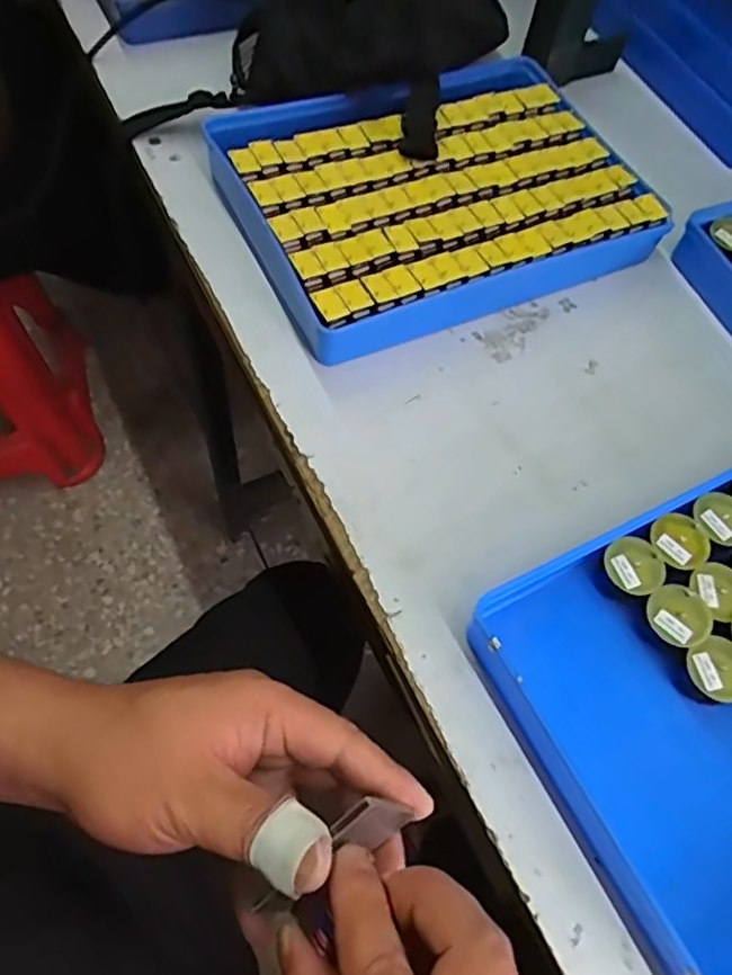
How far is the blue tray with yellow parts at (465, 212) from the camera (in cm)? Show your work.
Edge pixels: (253, 256), (607, 144)
Physical span ≈ 29.5 cm
Span in the image = √((607 − 253)² + (256 − 144)²) = 371 px
Focal length ≈ 670 px
Distance = focal length × physical span ÷ span in the image = 670 × 29.5 ÷ 371 = 53.3 cm
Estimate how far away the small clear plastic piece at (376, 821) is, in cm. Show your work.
Edge pixels: (335, 849), (396, 802)
Physical span ≈ 3.0 cm
Span in the image = √((396 − 335)² + (849 − 802)²) = 77 px
Distance = focal length × physical span ÷ span in the image = 670 × 3.0 ÷ 77 = 26.1 cm
